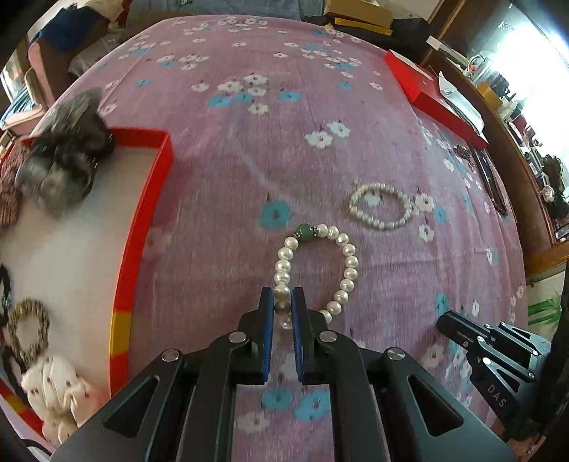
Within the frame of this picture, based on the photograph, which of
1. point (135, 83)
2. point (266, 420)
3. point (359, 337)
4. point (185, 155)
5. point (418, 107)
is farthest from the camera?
point (418, 107)

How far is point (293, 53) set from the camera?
0.264 meters

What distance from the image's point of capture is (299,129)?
192 mm

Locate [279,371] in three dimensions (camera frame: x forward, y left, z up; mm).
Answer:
(119, 2, -84)

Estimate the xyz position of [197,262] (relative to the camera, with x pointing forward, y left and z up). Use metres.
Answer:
(0.132, 0.055, -0.016)

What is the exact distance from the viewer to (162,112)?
16.9 cm

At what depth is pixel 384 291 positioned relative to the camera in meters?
0.152

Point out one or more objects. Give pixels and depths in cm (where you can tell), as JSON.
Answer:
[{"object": "leopard hair tie", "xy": [28, 331]}, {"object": "red-rimmed tray", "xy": [149, 220], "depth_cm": 12.9}, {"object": "cream scrunchie", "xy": [57, 387]}, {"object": "grey fur scrunchie", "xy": [64, 153]}]

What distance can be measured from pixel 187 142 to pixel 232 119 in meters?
0.049

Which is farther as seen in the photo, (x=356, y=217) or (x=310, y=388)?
(x=356, y=217)

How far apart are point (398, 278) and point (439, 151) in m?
0.233

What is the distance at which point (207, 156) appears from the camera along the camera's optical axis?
0.528 ft

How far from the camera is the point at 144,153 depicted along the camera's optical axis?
0.142m

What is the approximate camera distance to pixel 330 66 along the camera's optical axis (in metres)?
0.267

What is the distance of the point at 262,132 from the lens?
18.1cm

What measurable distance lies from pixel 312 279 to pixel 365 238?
0.057 meters

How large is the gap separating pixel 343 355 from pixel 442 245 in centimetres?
19.0

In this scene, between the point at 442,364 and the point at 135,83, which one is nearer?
the point at 442,364
